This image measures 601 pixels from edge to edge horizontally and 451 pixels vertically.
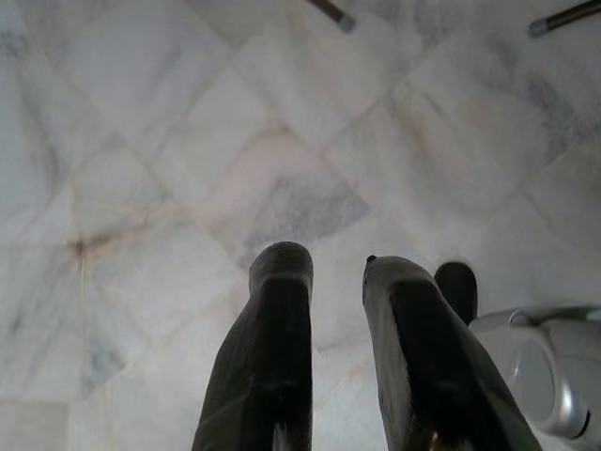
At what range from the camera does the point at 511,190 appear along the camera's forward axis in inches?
24.77

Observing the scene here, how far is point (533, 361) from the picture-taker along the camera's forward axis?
0.970 ft

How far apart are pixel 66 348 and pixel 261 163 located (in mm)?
547

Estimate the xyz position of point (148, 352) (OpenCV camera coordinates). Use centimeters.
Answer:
(-29.8, 25.1, 73.3)

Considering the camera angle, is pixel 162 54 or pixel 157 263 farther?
pixel 162 54

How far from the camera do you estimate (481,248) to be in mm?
631

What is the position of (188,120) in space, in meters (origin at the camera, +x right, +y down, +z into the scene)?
(-0.230, -0.205, 0.764)

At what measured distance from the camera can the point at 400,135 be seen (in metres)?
0.672

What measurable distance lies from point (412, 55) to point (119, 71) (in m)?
0.618

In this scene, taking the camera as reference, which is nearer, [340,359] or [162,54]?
[340,359]

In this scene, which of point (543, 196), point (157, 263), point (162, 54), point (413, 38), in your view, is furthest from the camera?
point (162, 54)

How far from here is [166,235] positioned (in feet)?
2.446

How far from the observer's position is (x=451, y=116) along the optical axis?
65.8 centimetres

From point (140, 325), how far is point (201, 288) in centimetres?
14.7

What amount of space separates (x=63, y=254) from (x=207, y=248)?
325mm

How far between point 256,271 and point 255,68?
72.6cm

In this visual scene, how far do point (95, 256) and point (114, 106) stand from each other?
1.057ft

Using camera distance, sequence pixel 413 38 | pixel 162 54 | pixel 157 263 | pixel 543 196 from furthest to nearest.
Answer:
pixel 162 54, pixel 157 263, pixel 413 38, pixel 543 196

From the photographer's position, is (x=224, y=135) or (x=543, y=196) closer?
(x=543, y=196)

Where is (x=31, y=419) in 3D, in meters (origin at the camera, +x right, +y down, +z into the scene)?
(-0.552, 0.400, 0.771)

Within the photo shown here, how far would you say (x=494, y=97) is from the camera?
25.49 inches

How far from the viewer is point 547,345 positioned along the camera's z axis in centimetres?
28.8

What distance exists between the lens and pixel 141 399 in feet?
2.392
